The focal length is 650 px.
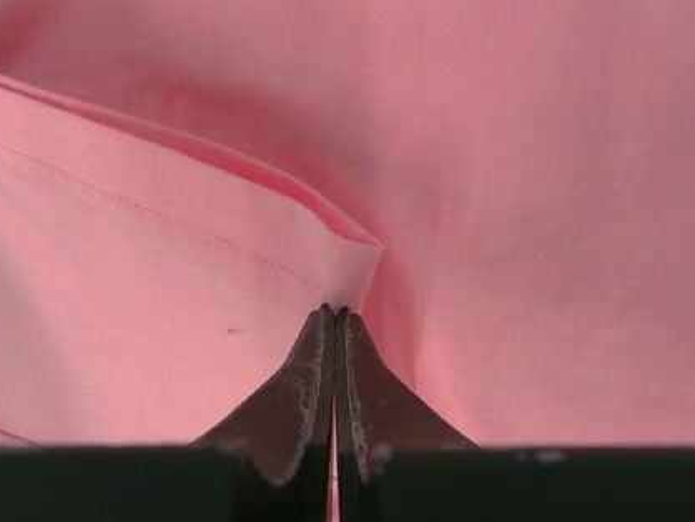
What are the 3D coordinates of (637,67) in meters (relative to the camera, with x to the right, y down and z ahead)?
(0.066, -0.044, 0.146)

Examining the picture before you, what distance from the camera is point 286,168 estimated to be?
0.190 meters

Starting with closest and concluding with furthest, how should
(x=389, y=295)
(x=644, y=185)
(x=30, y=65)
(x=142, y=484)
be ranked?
(x=142, y=484), (x=644, y=185), (x=389, y=295), (x=30, y=65)

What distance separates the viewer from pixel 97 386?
9.06 inches

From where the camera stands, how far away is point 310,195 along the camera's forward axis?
165 millimetres

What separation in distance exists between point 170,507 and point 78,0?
212mm

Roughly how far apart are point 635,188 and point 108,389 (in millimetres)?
181

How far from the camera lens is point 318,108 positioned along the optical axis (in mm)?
181

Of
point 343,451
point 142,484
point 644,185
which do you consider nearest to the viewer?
point 142,484

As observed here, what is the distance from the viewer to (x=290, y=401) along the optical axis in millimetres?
94

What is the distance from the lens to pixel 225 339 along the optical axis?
0.646 ft

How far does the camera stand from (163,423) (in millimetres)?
224

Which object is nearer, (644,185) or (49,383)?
(644,185)

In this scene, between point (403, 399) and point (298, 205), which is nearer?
point (403, 399)

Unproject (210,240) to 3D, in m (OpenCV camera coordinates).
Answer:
(-0.038, -0.006, 0.182)

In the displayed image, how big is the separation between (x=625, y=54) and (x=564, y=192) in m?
0.035

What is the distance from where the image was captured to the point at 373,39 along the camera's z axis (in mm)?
169

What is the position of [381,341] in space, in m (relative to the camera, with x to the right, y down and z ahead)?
(0.010, 0.023, 0.191)

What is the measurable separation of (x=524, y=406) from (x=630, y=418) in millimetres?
27

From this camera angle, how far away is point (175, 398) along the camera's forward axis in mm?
217

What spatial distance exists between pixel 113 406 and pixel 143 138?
10.5 centimetres

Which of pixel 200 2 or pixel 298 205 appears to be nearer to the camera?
pixel 298 205

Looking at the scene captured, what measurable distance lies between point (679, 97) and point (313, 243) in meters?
0.092
